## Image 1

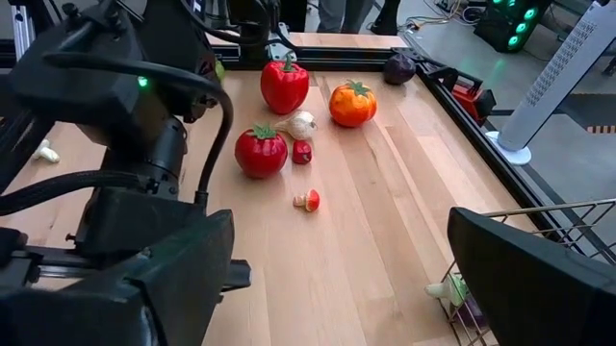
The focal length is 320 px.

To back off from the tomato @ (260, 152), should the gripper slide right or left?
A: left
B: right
B
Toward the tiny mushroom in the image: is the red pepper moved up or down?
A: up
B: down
B
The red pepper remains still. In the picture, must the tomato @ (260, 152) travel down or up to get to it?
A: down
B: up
B
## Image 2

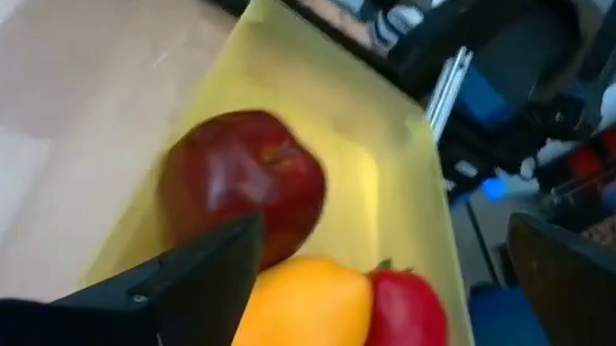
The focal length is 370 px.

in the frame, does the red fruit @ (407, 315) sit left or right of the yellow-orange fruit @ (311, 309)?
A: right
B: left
A
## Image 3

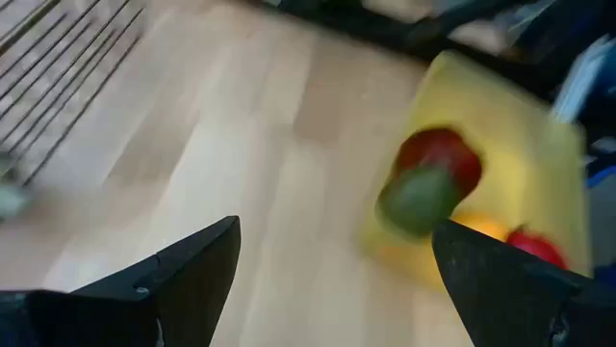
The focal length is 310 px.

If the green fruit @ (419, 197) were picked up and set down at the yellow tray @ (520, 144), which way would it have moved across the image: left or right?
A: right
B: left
A
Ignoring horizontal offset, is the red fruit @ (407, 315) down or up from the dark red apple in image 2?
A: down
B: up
A
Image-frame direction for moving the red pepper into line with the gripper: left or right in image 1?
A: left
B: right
B
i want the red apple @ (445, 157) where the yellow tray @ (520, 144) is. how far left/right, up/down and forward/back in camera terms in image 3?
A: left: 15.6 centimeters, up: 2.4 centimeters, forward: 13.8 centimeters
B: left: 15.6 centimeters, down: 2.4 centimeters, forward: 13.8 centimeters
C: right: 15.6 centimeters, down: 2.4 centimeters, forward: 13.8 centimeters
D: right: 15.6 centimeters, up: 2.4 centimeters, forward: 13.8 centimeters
D
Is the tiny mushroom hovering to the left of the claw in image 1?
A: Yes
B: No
A
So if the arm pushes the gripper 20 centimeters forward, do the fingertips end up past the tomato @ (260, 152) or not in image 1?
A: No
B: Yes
A
